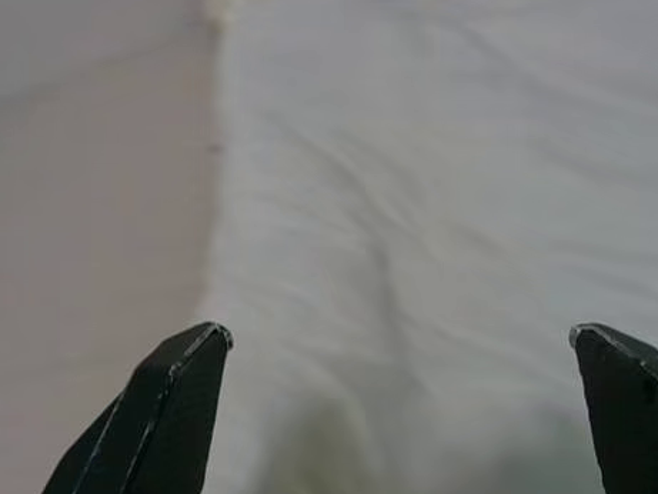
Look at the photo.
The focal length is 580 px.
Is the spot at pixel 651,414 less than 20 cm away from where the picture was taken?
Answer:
yes
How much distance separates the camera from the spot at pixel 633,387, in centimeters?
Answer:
8.5
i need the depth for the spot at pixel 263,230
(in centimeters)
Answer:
27.1
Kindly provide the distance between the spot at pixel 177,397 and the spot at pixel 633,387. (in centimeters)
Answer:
6.8
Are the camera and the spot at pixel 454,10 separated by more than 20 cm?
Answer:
yes
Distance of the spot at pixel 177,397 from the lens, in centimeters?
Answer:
8.4
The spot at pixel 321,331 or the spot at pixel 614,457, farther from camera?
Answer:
spot at pixel 321,331
